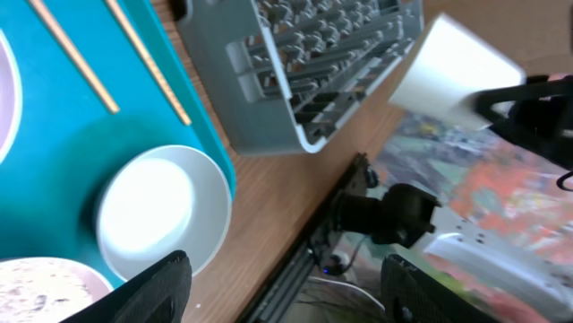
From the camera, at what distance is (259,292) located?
0.399 m

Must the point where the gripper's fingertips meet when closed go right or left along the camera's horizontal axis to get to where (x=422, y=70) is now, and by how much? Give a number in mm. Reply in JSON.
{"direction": "right", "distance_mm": 110}

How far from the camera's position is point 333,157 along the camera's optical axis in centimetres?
53.5

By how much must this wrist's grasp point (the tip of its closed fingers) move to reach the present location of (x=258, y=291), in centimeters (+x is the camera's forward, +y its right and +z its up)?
(30.2, -3.9, -14.2)

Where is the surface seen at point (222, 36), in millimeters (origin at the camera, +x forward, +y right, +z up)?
(270, -61, 118)

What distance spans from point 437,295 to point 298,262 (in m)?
0.385

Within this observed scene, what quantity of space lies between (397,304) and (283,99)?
0.220 metres

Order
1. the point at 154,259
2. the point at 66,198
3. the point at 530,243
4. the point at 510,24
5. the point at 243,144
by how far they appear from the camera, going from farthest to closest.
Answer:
the point at 530,243 > the point at 510,24 > the point at 243,144 > the point at 154,259 > the point at 66,198

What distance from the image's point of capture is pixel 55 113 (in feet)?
0.715

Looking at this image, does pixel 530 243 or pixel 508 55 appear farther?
pixel 530 243

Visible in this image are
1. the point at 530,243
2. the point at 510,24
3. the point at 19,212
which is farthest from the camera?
the point at 530,243

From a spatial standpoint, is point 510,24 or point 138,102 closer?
point 138,102

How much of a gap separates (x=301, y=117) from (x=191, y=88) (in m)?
0.164

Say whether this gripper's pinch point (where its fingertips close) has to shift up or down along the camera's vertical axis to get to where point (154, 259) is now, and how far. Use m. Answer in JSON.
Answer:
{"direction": "down", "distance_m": 0.058}

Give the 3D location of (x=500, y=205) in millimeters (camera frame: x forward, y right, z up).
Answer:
(911, 673, -136)

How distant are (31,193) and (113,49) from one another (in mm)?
130

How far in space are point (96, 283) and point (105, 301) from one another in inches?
7.43

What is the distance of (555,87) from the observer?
20.6 cm

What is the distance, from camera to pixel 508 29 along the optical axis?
66.7cm

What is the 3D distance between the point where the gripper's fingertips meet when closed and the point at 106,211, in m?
0.206

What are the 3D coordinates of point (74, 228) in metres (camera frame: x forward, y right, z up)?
(0.231, -0.170, -0.052)

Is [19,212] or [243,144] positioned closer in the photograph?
[19,212]

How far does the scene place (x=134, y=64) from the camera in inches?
10.24

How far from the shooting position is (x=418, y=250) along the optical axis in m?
0.405

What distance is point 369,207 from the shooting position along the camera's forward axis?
1.469 feet

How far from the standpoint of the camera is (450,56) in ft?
0.746

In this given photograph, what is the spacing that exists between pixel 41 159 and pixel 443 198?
3.586 ft
